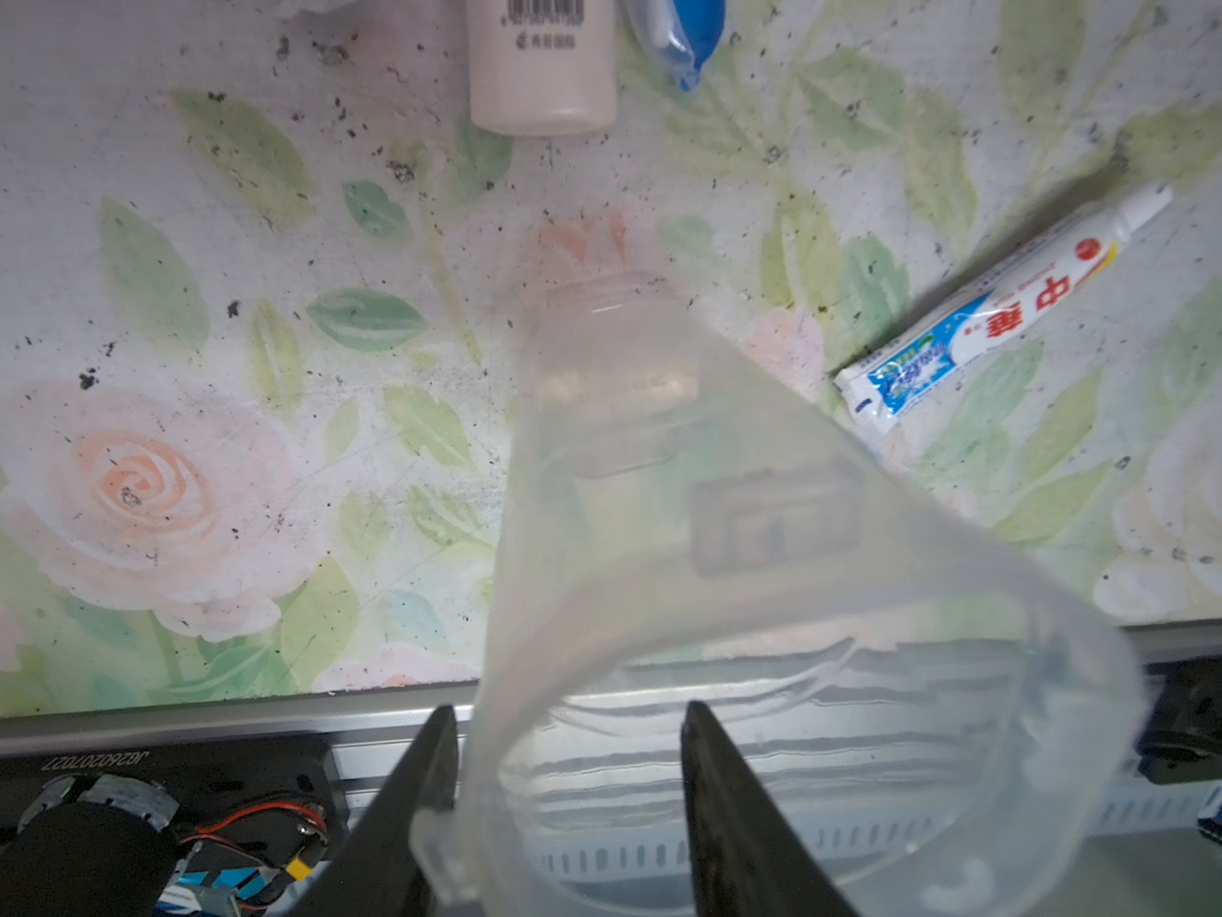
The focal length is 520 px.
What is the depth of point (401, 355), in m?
0.177
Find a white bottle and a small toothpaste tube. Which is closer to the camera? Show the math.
White bottle: pixel (542, 46), depth ≈ 12.6 cm
Small toothpaste tube: pixel (1017, 292), depth ≈ 16.4 cm
Comparison: 12.6 < 16.4
Answer: white bottle
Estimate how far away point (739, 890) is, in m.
0.065
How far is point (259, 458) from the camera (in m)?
0.187
